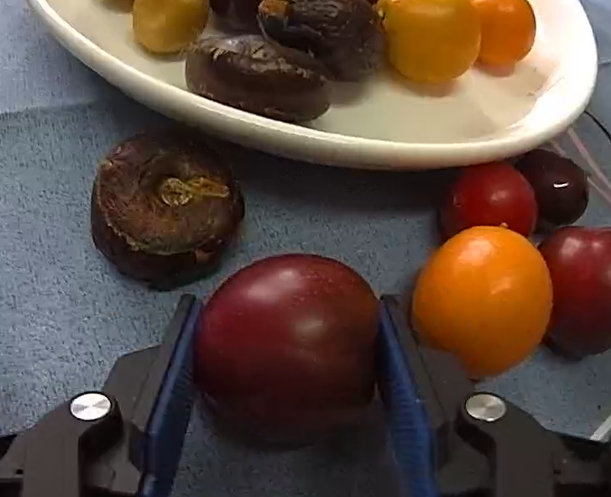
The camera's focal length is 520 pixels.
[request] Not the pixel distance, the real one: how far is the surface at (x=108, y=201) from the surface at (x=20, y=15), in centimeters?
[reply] 11.2
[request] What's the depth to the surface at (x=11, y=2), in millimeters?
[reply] 170
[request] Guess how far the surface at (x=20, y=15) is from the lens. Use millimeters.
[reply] 166
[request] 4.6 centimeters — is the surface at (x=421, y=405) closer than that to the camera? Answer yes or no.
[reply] no
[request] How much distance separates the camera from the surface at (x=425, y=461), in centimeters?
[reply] 7.4
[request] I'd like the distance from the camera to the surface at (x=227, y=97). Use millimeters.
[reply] 127
